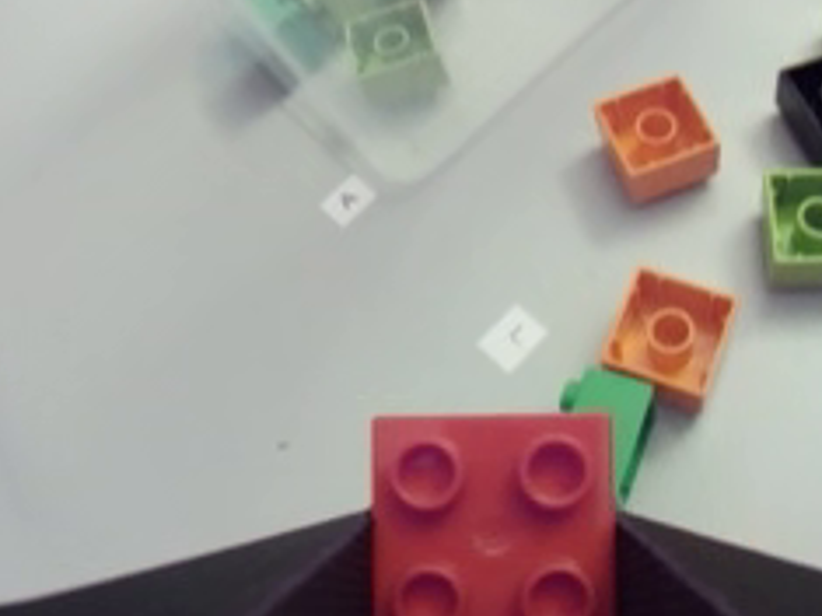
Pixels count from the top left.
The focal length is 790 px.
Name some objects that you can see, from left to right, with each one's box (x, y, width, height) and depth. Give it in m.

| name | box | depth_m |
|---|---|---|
| lime green toy brick | [346, 0, 102, 105] | 0.220 |
| lime green toy brick | [560, 368, 94, 136] | 0.205 |
| orange toy brick | [595, 77, 126, 126] | 0.253 |
| orange toy brick | [602, 270, 133, 143] | 0.226 |

